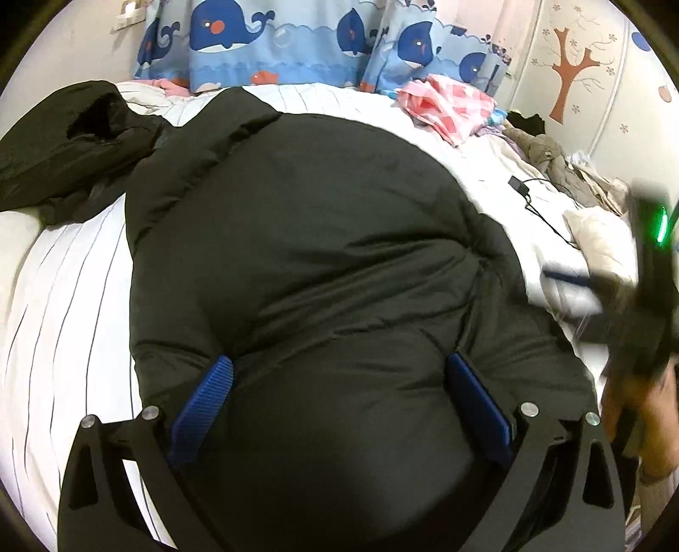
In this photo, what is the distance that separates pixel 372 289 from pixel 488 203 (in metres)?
0.45

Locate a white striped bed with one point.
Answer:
(64,297)

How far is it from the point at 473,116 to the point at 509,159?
18.8 cm

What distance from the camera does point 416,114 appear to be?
0.63 metres

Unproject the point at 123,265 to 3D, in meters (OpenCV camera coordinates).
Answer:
(-0.250, -0.021, 0.227)

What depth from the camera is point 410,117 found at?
646 mm

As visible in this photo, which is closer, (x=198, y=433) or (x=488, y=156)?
(x=198, y=433)

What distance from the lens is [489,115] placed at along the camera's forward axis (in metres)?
0.68

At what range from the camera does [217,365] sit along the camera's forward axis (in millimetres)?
95

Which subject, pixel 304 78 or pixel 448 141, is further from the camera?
pixel 304 78

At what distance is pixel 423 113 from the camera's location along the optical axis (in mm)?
624

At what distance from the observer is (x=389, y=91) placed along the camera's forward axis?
0.72 metres

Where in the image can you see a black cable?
(519, 186)

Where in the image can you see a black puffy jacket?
(306, 237)

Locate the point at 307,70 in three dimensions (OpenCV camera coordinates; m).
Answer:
(-0.116, -0.773, 0.713)

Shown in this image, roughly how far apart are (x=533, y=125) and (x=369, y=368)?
64.57 inches

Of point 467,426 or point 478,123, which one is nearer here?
point 467,426

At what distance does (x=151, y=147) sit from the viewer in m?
0.36

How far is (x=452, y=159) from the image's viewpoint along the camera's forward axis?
53.2 centimetres

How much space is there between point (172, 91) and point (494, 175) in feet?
3.38
